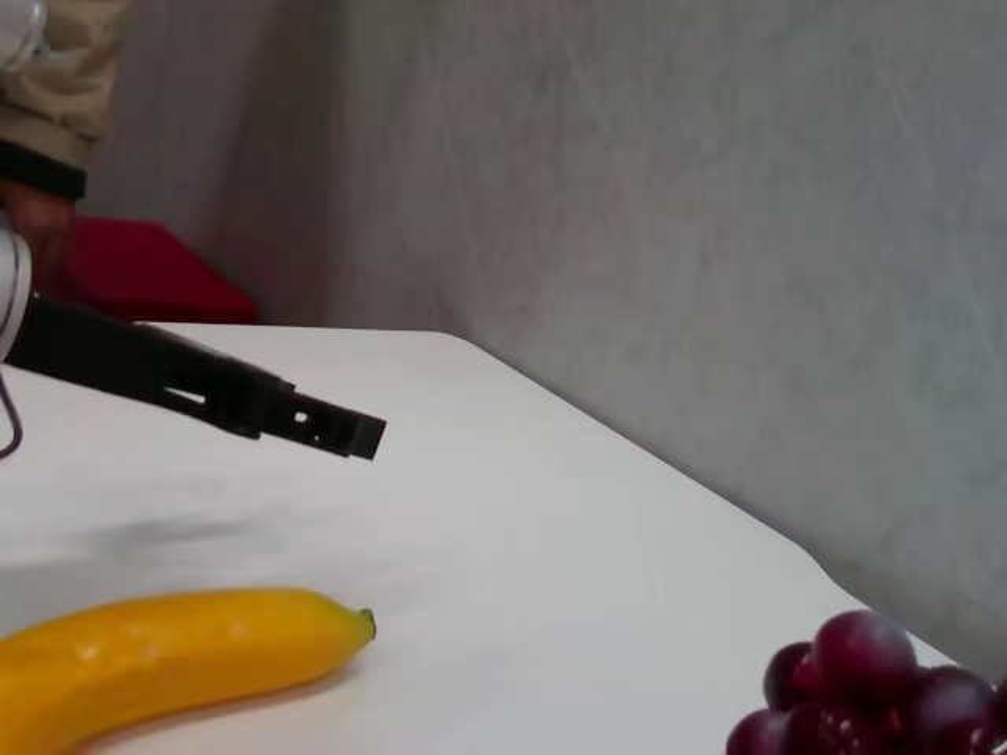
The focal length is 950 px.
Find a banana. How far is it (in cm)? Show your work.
Pixel: (96, 672)
Endpoints: (160, 598), (193, 708)
Size in pixels = sqrt((193 - 160)^2 + (708 - 598)^2) = 115 px
Actual size: about 4.1 cm
Distance = focal length * actual size / size in pixels = 950 * 4.1 / 115 = 33.9 cm
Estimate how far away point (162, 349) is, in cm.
35.0
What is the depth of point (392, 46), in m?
0.988
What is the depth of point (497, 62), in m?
0.876
